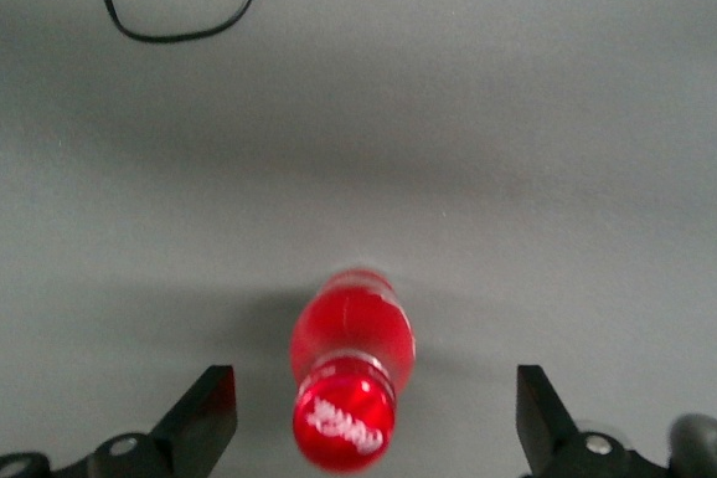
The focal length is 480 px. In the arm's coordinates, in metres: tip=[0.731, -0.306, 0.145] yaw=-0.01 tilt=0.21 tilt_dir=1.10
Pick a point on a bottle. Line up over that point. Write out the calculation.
Bottle: pixel (338, 414)
Going straight down, the gripper lands at: (370, 374)
Gap right in the image ≈ -0.008 m
Gap up in the image ≈ 0.003 m
Image right, in the arm's axes = (cos(yaw), sin(yaw)) = (cos(-0.01), sin(-0.01)) = (1.000, -0.010)
Image up, in the arm's axes = (-sin(yaw), cos(yaw)) = (0.010, 1.000)
Move = gap right × image right + gap up × image up = -0.008 × (1.000, -0.010) + 0.003 × (0.010, 1.000) = (-0.008, 0.003) m
New position = tip + move = (0.731, -0.306) + (-0.008, 0.003) = (0.723, -0.303) m
Distance to move = √((-0.008)² + 0.003²) = 0.009 m
Lined up already (within 0.02 m)? 0.009 < 0.02, so yes
